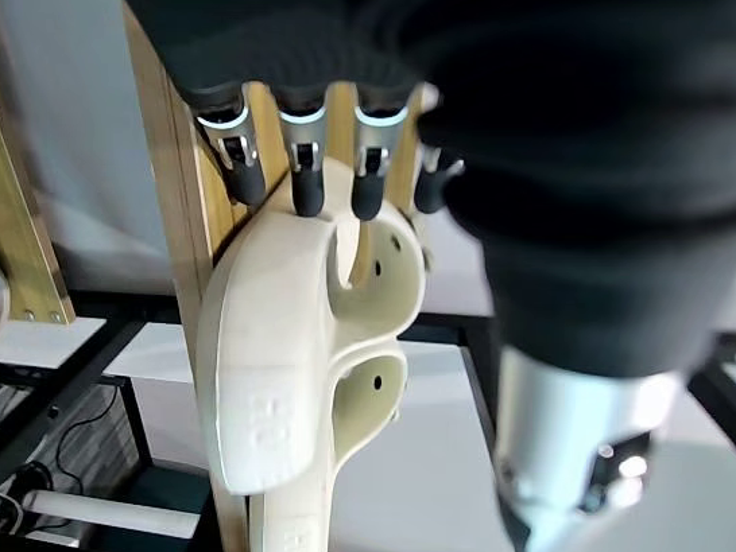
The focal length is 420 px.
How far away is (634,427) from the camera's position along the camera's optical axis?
73mm

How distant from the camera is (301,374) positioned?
0.118 m

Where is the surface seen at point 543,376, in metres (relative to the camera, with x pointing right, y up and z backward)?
(0.026, -0.015, -0.061)

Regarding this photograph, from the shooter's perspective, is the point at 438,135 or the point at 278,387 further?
the point at 278,387

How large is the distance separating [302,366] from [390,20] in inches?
3.52

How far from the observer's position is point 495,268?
2.43 inches

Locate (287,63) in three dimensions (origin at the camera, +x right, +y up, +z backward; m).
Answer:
(-0.013, 0.035, -0.069)

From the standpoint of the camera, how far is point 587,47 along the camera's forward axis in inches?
1.50

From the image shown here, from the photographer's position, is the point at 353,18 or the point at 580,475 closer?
the point at 353,18

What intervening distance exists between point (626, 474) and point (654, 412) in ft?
0.078

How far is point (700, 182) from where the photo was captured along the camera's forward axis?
0.039 m

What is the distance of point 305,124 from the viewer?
4.39 inches

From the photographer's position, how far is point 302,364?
0.390ft

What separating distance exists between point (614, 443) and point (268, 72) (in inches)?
3.62

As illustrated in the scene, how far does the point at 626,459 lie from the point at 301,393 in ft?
0.257

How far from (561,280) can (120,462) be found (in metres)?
1.692

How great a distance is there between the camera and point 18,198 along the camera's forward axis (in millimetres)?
359

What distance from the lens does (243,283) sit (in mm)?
129

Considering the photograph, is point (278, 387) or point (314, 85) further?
point (278, 387)

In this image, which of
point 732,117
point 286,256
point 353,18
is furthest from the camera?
point 286,256

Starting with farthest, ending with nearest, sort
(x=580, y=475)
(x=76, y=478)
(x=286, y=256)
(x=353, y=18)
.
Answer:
(x=76, y=478), (x=286, y=256), (x=580, y=475), (x=353, y=18)

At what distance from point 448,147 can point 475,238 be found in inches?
0.56

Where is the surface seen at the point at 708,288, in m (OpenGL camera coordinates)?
(0.039, -0.002, -0.049)
